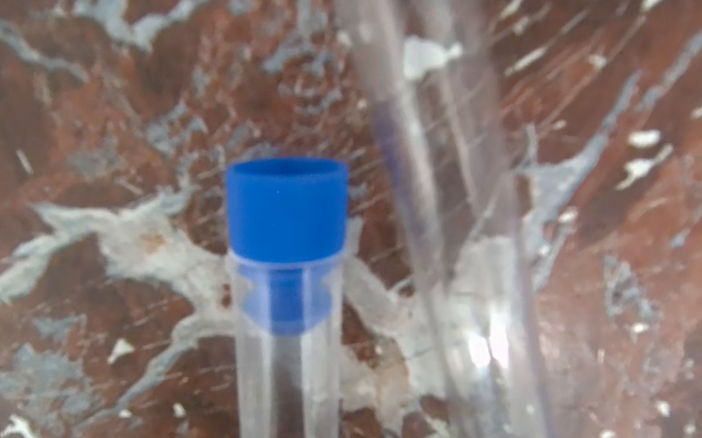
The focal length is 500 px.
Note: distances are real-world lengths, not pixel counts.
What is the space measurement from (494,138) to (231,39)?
0.037 metres

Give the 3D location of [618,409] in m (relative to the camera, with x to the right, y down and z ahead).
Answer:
(0.044, 0.030, 0.086)

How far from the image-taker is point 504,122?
0.073 meters

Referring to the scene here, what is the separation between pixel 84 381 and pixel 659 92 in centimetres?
9.3

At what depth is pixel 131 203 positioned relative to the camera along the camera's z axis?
71 millimetres

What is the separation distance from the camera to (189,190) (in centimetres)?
7.1

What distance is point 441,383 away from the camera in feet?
0.268

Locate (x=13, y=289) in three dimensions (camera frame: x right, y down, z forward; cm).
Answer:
(-5.3, 1.0, 7.2)

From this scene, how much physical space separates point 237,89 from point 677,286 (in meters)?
0.070

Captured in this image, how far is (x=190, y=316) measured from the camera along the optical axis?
7.5 centimetres

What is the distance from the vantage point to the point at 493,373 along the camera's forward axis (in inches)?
3.22

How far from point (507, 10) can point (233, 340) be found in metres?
0.057

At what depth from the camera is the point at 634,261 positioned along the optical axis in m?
0.079

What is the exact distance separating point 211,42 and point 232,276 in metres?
0.030

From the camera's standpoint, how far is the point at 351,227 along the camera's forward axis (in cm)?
7.4

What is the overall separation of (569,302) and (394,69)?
0.139 ft

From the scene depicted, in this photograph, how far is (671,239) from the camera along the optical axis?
0.259ft

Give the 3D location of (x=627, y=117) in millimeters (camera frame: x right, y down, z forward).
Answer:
(36, -12, 74)
